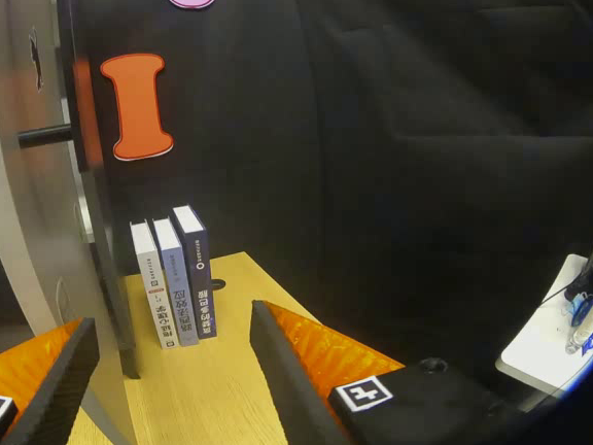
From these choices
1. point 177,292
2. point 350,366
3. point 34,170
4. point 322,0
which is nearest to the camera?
point 350,366

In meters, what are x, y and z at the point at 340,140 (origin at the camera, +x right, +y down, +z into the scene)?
(0.149, -0.278, 1.009)

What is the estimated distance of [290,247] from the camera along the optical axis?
1113 millimetres

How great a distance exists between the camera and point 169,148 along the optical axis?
0.793 meters

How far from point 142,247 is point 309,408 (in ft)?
1.648

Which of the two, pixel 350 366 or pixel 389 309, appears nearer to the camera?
pixel 350 366

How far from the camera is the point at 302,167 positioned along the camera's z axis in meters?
1.041

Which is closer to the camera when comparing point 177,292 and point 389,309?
point 177,292

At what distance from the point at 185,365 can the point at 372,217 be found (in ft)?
2.327

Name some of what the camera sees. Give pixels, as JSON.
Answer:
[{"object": "wooden table", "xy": [202, 426]}, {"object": "white side table", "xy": [542, 344]}]

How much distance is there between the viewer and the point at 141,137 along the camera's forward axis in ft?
2.414

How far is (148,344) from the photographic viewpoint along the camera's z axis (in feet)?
1.961

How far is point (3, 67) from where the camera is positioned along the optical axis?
9.3cm

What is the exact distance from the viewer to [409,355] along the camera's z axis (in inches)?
39.72

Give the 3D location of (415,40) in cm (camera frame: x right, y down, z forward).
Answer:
(38.6, -51.2, 74.2)

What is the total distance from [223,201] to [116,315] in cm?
58.0

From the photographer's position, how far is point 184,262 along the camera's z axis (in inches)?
21.57

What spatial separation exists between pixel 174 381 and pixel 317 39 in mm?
1099
